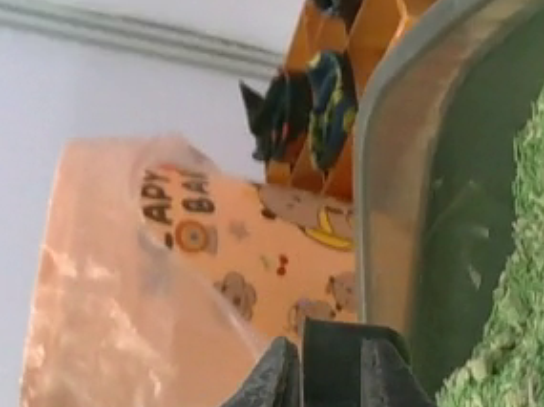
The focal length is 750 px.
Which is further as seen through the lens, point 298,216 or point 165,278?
point 298,216

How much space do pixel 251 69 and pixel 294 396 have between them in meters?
0.961

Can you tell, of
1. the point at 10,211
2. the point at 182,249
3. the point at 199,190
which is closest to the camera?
the point at 182,249

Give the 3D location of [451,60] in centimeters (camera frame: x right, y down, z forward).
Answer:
(7.5, -5.9, 30.9)

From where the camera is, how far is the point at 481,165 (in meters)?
0.378

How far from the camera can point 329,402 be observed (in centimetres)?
12.7

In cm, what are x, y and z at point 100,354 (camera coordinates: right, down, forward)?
(-9.0, 8.0, 40.2)

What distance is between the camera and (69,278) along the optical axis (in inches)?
16.31

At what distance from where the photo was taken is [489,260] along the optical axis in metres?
0.378

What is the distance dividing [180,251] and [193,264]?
0.039 feet

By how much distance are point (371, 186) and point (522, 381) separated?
4.46 inches

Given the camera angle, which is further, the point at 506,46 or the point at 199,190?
the point at 199,190

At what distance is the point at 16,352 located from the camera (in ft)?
2.960

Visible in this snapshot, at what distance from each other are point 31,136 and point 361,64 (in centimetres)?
52.1

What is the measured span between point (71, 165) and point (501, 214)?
0.254 m

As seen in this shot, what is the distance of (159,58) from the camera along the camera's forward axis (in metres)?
1.033

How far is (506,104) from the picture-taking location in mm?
356

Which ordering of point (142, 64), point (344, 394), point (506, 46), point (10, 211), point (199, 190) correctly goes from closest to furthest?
point (344, 394), point (506, 46), point (199, 190), point (10, 211), point (142, 64)

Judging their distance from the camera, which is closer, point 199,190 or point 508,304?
point 508,304

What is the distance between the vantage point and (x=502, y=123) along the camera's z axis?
36.8 centimetres

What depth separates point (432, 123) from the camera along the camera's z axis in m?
0.357

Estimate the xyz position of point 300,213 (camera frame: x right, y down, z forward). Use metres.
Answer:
(0.020, 0.007, 0.506)

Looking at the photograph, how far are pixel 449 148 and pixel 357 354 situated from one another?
0.823 ft
